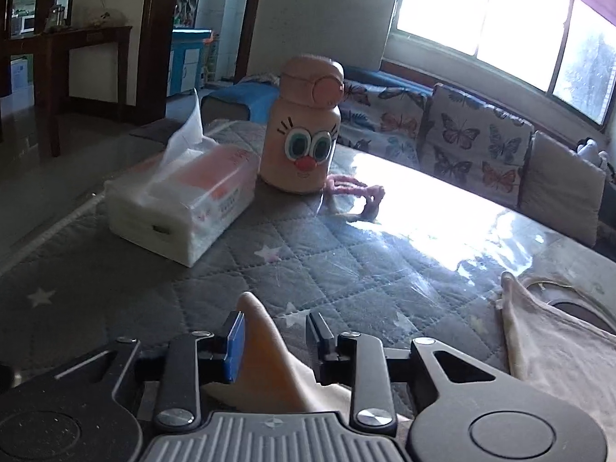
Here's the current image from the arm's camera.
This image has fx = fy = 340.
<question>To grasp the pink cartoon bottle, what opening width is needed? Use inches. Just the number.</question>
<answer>3.0</answer>
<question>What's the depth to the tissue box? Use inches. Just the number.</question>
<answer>9.1</answer>
